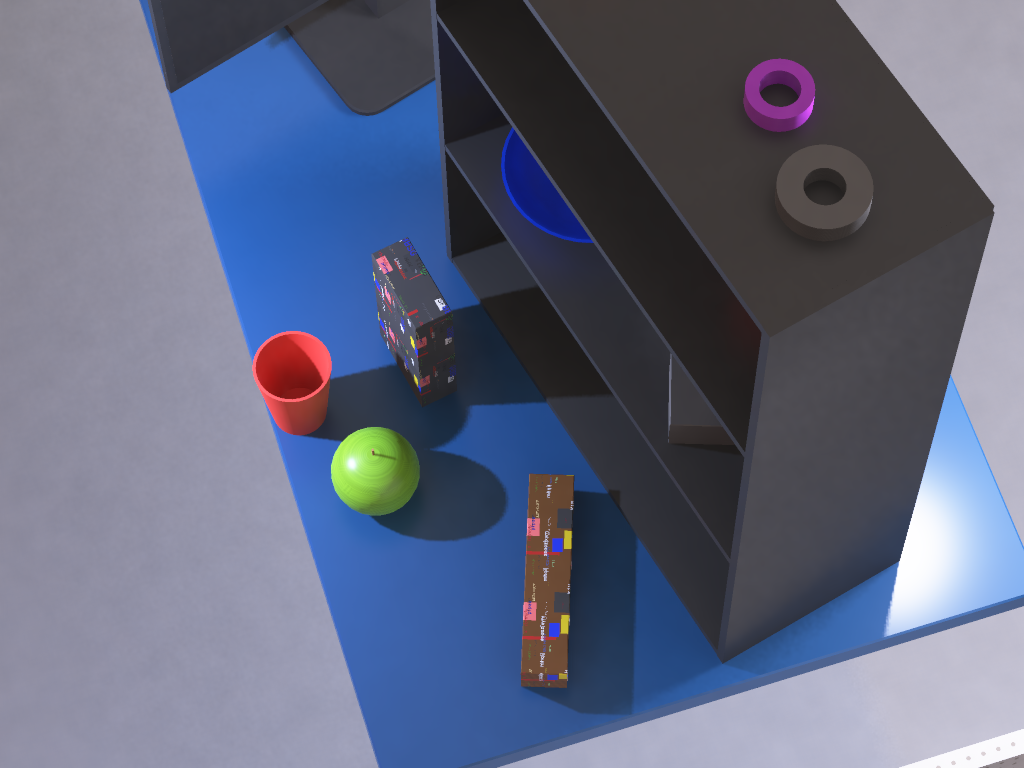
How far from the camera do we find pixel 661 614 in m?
2.849

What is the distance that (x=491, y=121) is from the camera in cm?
281.4

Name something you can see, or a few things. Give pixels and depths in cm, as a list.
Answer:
- box [415,321]: 279.6 cm

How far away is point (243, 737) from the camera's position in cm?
377.1

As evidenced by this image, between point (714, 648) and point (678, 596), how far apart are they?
0.205ft

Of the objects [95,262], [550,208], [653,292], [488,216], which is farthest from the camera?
[95,262]

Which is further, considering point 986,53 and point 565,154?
point 986,53

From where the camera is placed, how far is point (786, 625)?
9.312ft

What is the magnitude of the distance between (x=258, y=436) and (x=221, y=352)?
0.134m

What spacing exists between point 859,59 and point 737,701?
1.602m

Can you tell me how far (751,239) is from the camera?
7.386 feet

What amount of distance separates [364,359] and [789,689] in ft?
3.413

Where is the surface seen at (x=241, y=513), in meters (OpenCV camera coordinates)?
(-0.348, 0.167, 3.903)

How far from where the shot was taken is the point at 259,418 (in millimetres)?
3962

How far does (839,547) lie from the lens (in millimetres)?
2729

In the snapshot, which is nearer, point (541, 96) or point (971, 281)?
point (971, 281)

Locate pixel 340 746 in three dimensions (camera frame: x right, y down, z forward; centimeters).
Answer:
(-21.3, 45.0, 376.5)

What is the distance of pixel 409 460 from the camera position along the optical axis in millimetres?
2851
